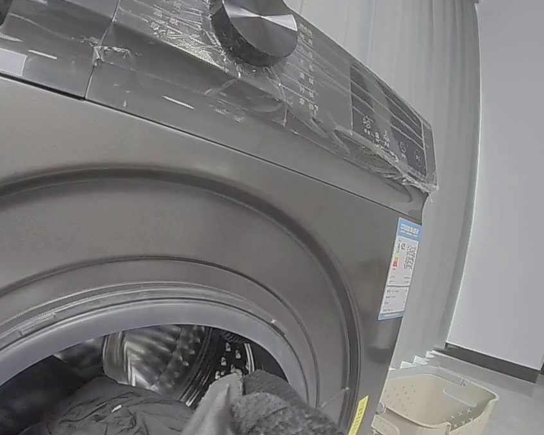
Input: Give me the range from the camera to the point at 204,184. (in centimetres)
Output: ~18.9 cm
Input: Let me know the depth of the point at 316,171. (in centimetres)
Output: ~24.3 cm
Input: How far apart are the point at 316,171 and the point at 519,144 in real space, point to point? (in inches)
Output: ~106.9 in
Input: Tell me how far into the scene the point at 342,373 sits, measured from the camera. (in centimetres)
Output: ~31.9 cm
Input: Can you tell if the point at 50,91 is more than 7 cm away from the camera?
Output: yes
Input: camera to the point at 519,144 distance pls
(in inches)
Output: ~85.6 in
